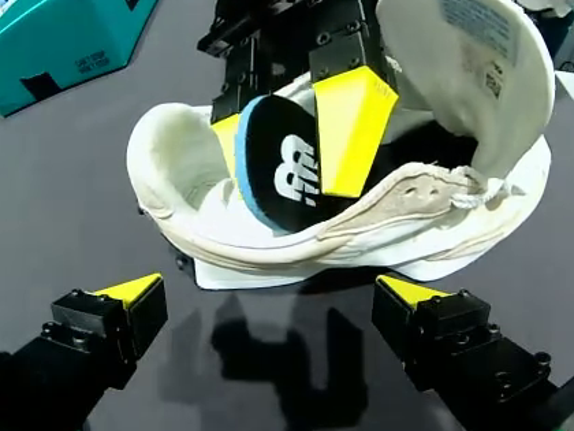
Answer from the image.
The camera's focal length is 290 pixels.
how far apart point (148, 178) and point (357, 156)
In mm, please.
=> Roughly 77 millimeters
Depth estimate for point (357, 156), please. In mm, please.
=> Roughly 89 millimeters
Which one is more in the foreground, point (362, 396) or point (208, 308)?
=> Point (362, 396)
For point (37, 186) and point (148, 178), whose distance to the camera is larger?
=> Point (37, 186)
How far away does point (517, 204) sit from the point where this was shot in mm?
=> Roughly 143 millimeters
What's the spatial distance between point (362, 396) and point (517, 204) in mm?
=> Roughly 158 millimeters
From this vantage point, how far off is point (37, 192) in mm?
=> Roughly 238 millimeters
